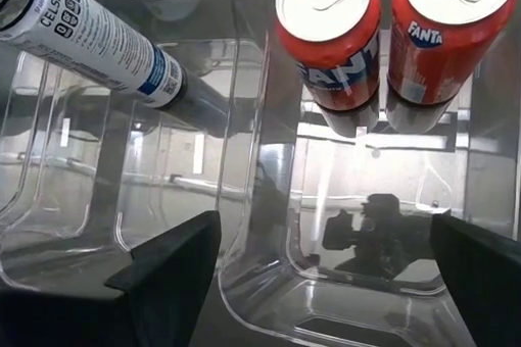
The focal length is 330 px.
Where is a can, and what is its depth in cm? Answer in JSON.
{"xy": [452, 13], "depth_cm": 17.0}
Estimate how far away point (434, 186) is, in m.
0.278
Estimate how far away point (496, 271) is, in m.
0.076
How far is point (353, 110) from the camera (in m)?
0.303
